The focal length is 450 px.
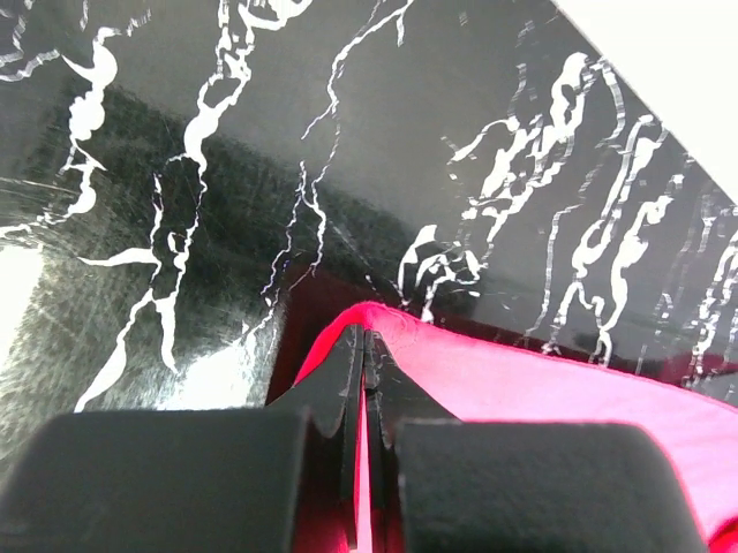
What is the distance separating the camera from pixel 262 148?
168mm

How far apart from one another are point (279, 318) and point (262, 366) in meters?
0.021

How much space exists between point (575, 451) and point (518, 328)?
9.09 inches

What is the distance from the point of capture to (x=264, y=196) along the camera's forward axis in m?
0.172

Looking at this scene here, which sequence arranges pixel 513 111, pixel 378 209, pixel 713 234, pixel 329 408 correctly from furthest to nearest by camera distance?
1. pixel 713 234
2. pixel 513 111
3. pixel 378 209
4. pixel 329 408

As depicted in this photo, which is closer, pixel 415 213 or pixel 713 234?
pixel 415 213

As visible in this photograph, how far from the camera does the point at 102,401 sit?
15.9cm

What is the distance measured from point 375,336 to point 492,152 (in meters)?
0.132

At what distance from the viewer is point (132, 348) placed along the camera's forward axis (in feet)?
0.526

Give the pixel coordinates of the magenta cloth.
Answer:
(542,387)

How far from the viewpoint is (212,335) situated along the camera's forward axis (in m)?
0.173

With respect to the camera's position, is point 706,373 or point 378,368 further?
point 706,373

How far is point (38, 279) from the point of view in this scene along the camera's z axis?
14.3 centimetres

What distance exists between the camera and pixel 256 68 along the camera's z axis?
161mm

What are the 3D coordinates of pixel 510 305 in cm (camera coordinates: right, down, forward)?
(7.6, 1.4, 24.6)

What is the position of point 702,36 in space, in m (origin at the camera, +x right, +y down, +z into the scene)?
(0.156, -0.115, 0.210)

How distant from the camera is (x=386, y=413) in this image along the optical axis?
0.256 ft

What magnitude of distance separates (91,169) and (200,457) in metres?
0.145
